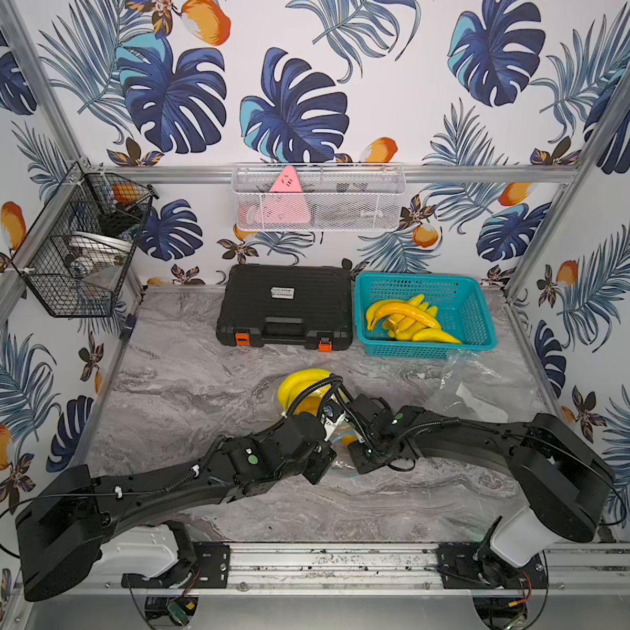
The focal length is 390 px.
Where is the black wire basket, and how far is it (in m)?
(97, 222), 0.949 m
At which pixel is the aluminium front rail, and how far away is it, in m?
(262, 569), 0.774 m
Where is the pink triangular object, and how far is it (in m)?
(284, 205), 0.885 m
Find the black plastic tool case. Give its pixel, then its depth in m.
(260, 306), 1.102 m
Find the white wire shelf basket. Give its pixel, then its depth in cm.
(358, 201), 96.0 cm
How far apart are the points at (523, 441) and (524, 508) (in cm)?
13.4
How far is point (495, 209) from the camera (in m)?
1.060
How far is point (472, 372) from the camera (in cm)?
103.6
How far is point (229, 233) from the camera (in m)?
1.131
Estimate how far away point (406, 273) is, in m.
1.244
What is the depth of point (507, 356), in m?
1.082
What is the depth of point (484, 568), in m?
0.673
